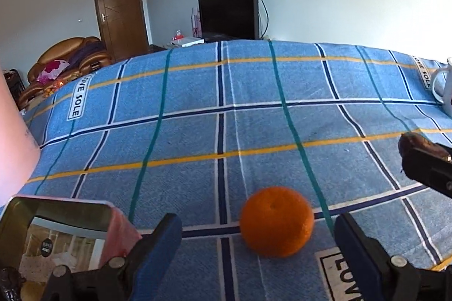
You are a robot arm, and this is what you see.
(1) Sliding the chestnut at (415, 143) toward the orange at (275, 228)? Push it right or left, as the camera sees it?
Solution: left
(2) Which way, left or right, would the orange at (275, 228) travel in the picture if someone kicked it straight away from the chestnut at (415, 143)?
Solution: left
